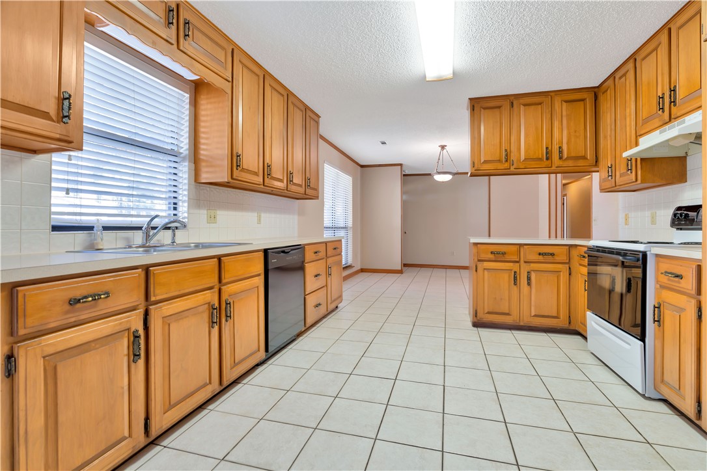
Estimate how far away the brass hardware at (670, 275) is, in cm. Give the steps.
Edges: (661, 272), (682, 278)
Real size ~ 11.3 cm
Apparent size = sqrt((682 - 661)**2 + (278 - 272)**2) = 22 px
Focal length ~ 310 px
Depth = focal length * real size / apparent size = 310 * 11.3 / 22 = 159.2 cm
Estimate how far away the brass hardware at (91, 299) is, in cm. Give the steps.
Edges: (68, 302), (110, 293)
Real size ~ 15.4 cm
Apparent size = sqrt((110 - 68)**2 + (302 - 293)**2) = 43 px
Depth = focal length * real size / apparent size = 310 * 15.4 / 43 = 111.0 cm
